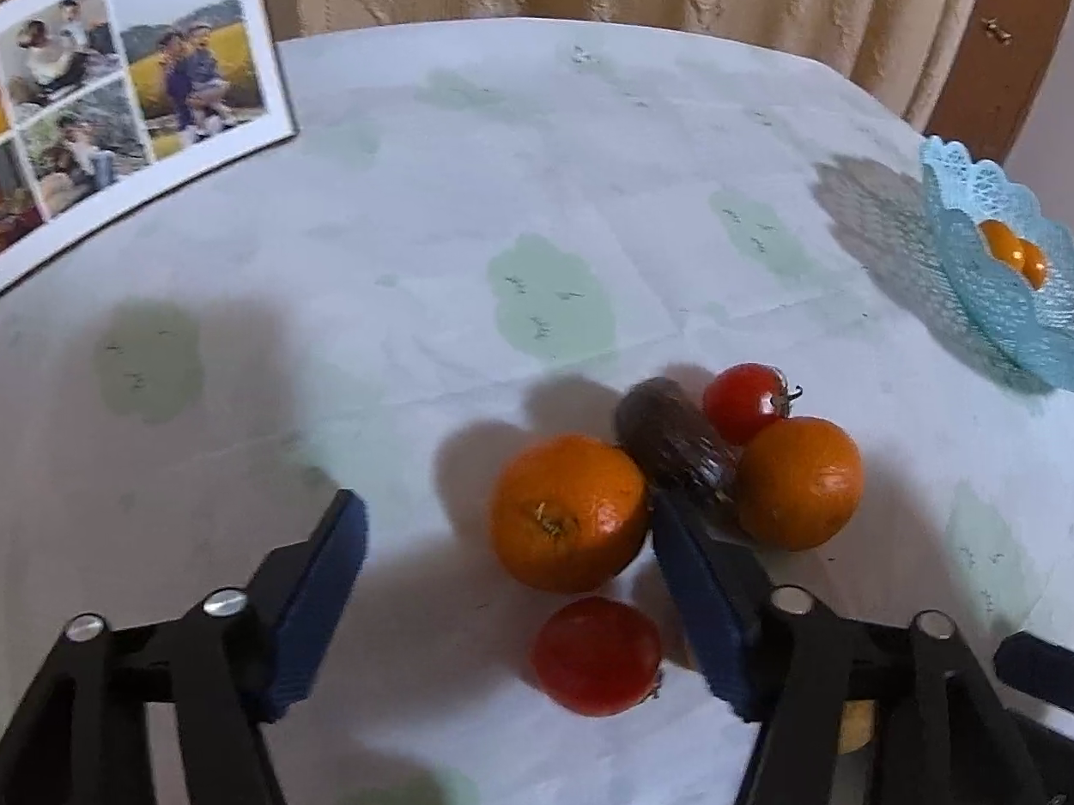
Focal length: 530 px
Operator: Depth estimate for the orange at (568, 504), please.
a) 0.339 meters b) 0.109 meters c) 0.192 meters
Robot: b
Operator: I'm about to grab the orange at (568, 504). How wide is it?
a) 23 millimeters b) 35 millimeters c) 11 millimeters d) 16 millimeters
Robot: b
